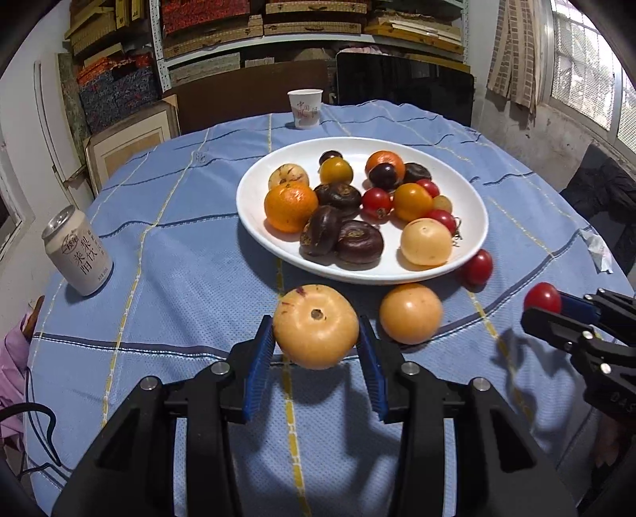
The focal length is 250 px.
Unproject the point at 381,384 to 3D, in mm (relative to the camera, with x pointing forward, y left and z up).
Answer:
(73, -23, -41)

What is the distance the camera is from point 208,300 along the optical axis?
18.0cm

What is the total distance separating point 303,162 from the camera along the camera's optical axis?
0.980 feet

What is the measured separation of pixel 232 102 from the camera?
102.4cm

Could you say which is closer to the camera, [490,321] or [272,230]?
[490,321]

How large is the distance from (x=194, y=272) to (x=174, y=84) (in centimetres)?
135.4

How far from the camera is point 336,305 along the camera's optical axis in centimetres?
11.2

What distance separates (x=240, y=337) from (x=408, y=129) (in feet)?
1.74

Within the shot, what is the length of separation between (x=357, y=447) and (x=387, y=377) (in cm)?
7.5

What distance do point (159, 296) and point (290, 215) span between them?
0.14 m

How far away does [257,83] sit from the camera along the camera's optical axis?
998 millimetres

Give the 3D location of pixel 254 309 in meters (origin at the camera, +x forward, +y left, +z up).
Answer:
(0.179, 0.045, -0.036)

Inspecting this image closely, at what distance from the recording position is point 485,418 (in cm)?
4.7

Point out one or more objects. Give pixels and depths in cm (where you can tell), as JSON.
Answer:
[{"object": "red tomato", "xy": [541, 297]}, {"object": "drink can", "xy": [78, 251]}, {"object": "paper cup", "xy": [305, 108], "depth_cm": 42.5}, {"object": "pale yellow fruit", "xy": [315, 326], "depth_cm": 10.3}, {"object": "white plate", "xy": [258, 223]}, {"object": "blue checked tablecloth", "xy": [179, 286], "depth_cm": 18.6}]

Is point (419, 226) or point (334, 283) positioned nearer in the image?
point (419, 226)

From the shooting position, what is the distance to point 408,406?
6.3cm

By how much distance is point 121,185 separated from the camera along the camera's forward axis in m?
0.36

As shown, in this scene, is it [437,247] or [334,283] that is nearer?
[437,247]
